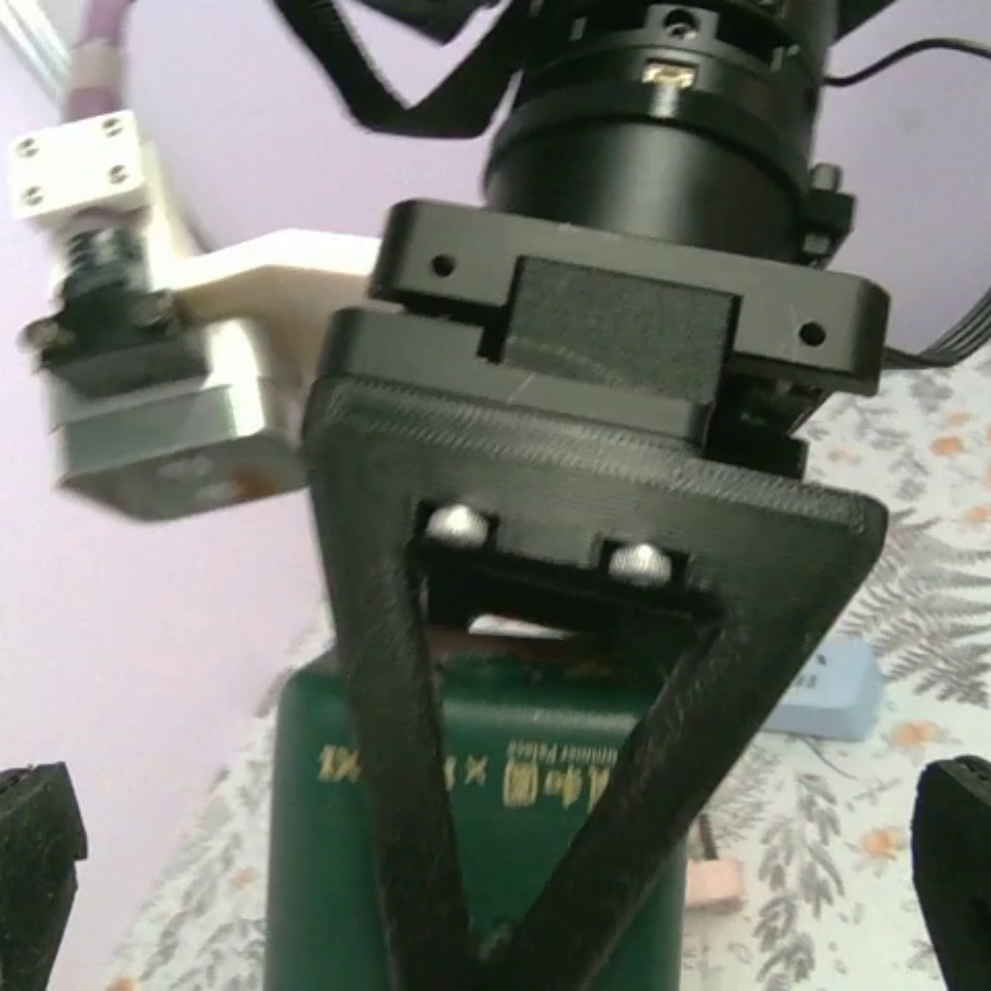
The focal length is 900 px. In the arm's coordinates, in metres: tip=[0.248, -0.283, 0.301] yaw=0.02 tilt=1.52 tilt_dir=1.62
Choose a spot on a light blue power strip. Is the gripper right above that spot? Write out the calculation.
Light blue power strip: pixel (830, 707)
Spot straight below the gripper: (553, 892)
Offset right in the picture ≈ 0.031 m
Offset up in the picture ≈ 0.258 m
Picture right, in the arm's axes = (cos(yaw), sin(yaw)) = (cos(0.02), sin(0.02)) = (1.000, 0.020)
Picture up, in the arm's axes = (-sin(yaw), cos(yaw)) = (-0.020, 1.000)
Move = offset right * picture right + offset up * picture up = 0.031 * (1.000, 0.020) + 0.258 * (-0.020, 1.000) = (0.026, 0.259) m
Target = tip + move = (0.248, -0.283) + (0.026, 0.259) = (0.274, -0.024) m
Length of the move = sqrt(0.026^2 + 0.259^2) = 0.260 m
Lined up (within 0.02 m)? 0.260 >= 0.02, so no
